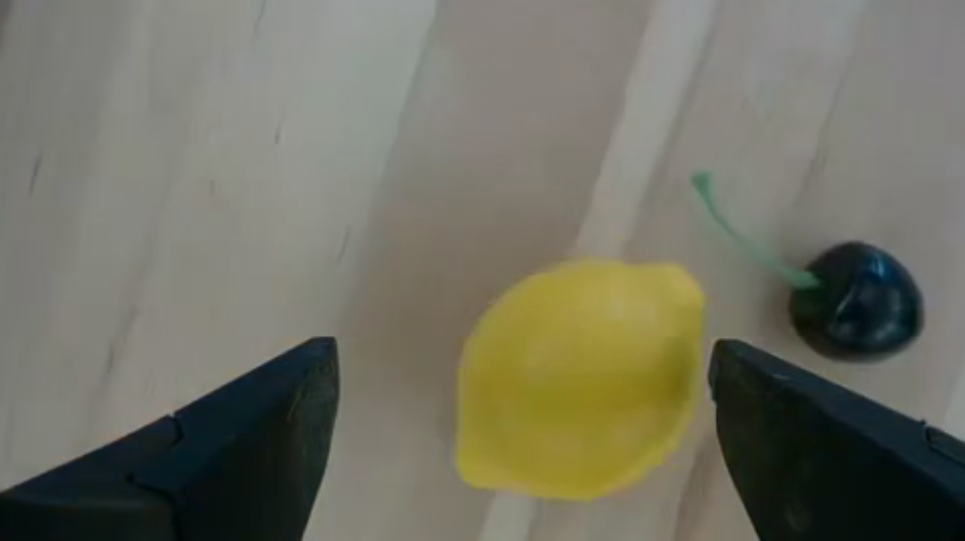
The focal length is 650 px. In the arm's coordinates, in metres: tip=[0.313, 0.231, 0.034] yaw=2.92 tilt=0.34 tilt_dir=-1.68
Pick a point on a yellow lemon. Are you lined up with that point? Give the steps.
Yellow lemon: at (580, 379)
Spot straight below the gripper: (526, 358)
Gap right in the picture ≈ 0.010 m
Gap up in the picture ≈ -0.003 m
Picture right, in the arm's axes = (cos(yaw), sin(yaw)) = (cos(2.92), sin(2.92)) = (-0.976, 0.220)
Picture up, in the arm's axes = (-sin(yaw), cos(yaw)) = (-0.220, -0.976)
Move = gap right · picture right + gap up · picture up = 0.010 · (-0.976, 0.220) + (-0.003) · (-0.220, -0.976) = (-0.009, 0.005) m
Target = tip + move = (0.313, 0.231) + (-0.009, 0.005) = (0.304, 0.236) m
Length of the move = √((-0.009)² + 0.005²) = 0.010 m
Lined up (within 0.02 m)? 0.010 < 0.02, so yes
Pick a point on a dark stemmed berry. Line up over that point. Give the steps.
Dark stemmed berry: at (859, 295)
Spot straight below the gripper: (526, 358)
Gap right in the picture ≈ 0.073 m
Gap up in the picture ≈ 0.010 m
Picture right, in the arm's axes = (cos(yaw), sin(yaw)) = (cos(2.92), sin(2.92)) = (-0.976, 0.220)
Picture up, in the arm's axes = (-sin(yaw), cos(yaw)) = (-0.220, -0.976)
Move = gap right · picture right + gap up · picture up = 0.073 · (-0.976, 0.220) + 0.010 · (-0.220, -0.976) = (-0.073, 0.006) m
Target = tip + move = (0.313, 0.231) + (-0.073, 0.006) = (0.240, 0.237) m
Length of the move = √((-0.073)² + 0.006²) = 0.073 m
Already lined up (within 0.02 m)? 0.073 ≥ 0.02, so no
